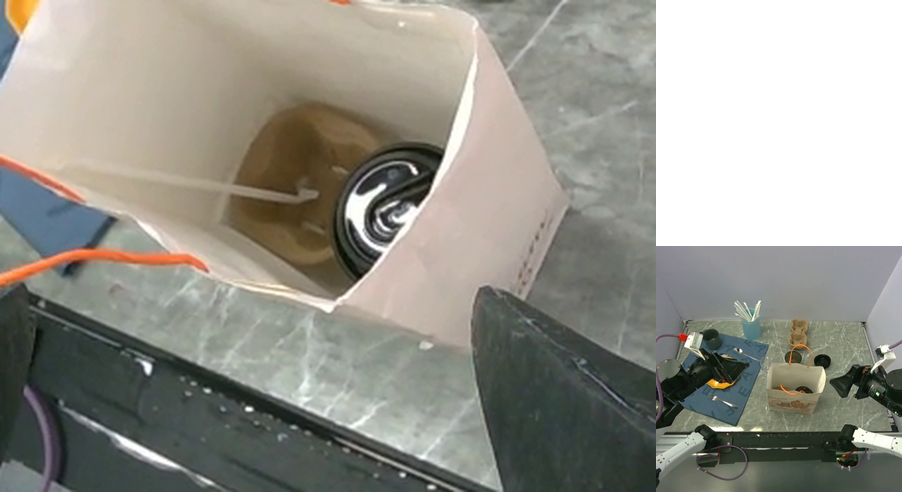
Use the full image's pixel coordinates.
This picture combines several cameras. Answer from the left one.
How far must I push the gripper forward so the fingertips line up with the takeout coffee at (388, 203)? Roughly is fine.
about 8 inches
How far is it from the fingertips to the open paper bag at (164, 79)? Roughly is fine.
about 13 inches
